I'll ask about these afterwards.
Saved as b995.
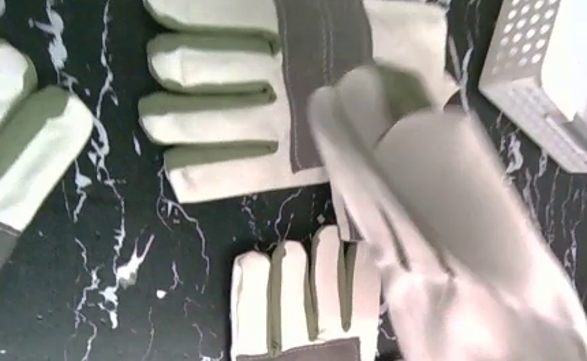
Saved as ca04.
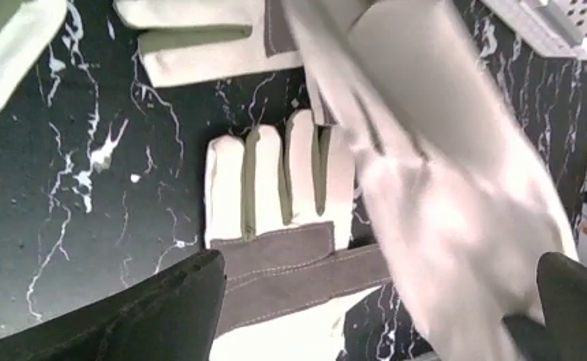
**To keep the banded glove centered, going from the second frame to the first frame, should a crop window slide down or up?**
down

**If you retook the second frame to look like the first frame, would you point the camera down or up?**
up

